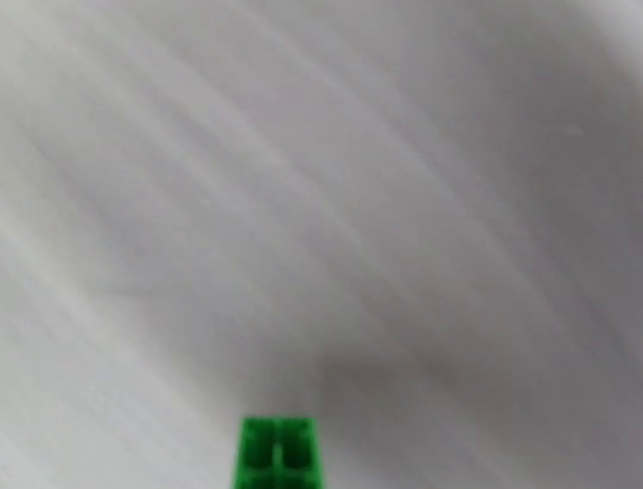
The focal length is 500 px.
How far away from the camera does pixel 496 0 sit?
13.6 centimetres

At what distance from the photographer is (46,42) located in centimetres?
12.5

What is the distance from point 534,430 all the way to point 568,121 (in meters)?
0.097

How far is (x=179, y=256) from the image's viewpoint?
0.129 m

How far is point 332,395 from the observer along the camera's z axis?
0.133 meters

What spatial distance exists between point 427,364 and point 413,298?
0.019 metres

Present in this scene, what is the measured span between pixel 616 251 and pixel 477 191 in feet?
0.180

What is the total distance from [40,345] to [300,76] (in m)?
0.107

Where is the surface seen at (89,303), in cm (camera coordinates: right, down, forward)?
(-6.4, 1.6, 12.7)

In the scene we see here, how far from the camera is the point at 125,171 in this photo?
0.419 feet

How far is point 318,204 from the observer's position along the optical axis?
132mm

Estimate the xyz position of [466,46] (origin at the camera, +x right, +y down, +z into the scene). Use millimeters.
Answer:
(44, -59, 135)

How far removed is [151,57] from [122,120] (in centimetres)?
2.0

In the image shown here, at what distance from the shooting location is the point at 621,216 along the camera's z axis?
140 millimetres

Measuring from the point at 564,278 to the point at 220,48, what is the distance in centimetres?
12.1

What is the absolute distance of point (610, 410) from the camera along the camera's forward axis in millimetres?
140

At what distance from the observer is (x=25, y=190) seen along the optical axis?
0.411 ft

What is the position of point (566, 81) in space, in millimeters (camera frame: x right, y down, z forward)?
(80, -53, 138)
